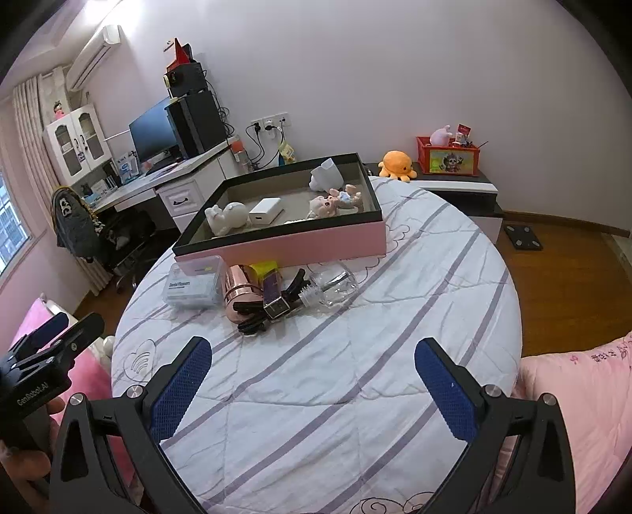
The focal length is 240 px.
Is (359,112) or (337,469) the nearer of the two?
(337,469)

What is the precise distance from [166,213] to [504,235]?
2753mm

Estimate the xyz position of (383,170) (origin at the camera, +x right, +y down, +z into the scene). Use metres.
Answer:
(0.358, -0.504, 1.105)

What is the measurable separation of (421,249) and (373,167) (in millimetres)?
1136

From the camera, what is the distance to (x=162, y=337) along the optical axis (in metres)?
0.253

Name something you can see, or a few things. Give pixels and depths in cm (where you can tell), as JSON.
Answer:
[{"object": "purple box", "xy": [275, 295], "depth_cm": 22.4}, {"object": "pink tray", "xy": [316, 241], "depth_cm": 27.7}, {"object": "striped cloth", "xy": [356, 376], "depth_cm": 18.2}, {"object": "glass bottle", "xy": [334, 287]}, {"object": "white cube", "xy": [266, 210], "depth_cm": 37.5}]

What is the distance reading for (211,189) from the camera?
1187 mm

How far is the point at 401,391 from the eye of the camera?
0.163 meters

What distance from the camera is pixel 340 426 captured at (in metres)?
0.154

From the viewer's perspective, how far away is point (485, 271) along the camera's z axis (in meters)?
0.224

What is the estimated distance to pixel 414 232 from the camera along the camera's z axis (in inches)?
11.70

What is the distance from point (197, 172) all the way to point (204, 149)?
186 mm

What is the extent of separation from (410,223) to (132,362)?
1.351 ft

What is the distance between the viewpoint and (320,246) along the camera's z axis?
0.281 meters

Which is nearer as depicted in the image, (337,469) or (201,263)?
(337,469)

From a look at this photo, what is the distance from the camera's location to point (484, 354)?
0.162 meters

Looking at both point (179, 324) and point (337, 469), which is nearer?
point (337, 469)

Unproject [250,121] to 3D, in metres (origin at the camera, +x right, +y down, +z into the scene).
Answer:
(-0.386, -0.934, 1.283)
